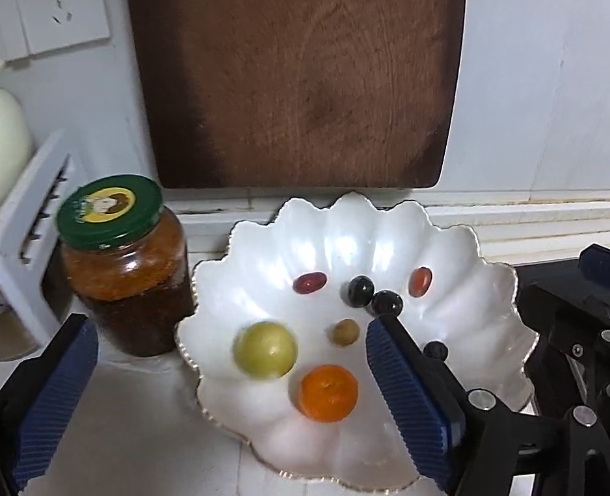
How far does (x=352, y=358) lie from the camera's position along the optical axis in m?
0.339

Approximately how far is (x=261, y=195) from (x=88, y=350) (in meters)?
0.322

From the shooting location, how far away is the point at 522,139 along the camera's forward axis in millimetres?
384

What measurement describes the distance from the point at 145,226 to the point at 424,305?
26.6cm

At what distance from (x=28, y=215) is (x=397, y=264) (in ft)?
1.101

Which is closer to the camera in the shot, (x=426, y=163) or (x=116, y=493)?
(x=116, y=493)

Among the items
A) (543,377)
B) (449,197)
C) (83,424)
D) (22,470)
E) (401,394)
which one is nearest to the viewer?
(22,470)

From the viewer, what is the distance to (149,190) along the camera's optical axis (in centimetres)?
27.5

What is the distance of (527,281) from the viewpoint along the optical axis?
40.4 cm

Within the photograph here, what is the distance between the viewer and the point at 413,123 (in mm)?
328

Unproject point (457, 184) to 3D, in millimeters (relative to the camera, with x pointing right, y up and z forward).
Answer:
(172, 66, 420)

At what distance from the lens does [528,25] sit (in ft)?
0.978

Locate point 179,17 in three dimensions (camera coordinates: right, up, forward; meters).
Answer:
(-0.089, 0.174, 0.255)

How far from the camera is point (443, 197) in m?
0.431

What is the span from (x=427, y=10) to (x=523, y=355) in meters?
0.276

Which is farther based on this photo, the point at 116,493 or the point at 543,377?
the point at 543,377

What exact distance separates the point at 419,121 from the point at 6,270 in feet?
1.111

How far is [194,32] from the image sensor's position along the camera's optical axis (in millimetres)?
264

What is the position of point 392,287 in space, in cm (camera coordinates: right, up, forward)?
(8.8, -4.0, 39.3)

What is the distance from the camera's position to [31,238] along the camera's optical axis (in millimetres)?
256

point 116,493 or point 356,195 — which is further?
point 356,195

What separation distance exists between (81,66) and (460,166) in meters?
0.394

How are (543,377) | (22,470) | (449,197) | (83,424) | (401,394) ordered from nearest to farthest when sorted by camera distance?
(22,470) → (401,394) → (83,424) → (543,377) → (449,197)
